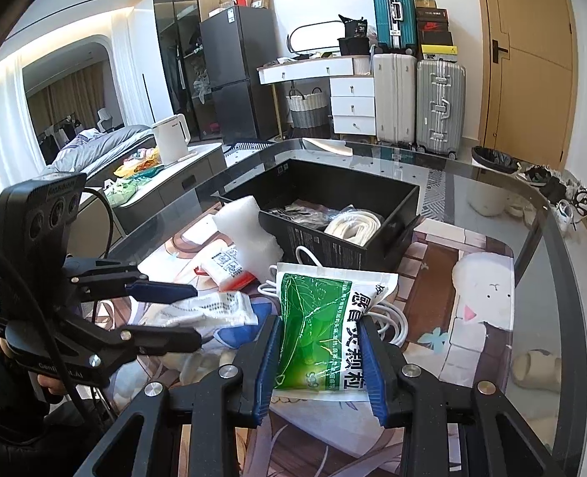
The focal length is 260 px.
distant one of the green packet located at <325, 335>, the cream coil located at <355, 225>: the cream coil
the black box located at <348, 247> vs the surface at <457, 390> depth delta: 11.8 centimeters
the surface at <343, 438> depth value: 13.0 centimeters
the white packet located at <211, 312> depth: 15.5 centimeters
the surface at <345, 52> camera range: 152.2 centimeters
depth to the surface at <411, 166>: 49.4 centimeters
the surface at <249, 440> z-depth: 13.6 centimeters
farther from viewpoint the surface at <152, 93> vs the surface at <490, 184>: the surface at <152, 93>
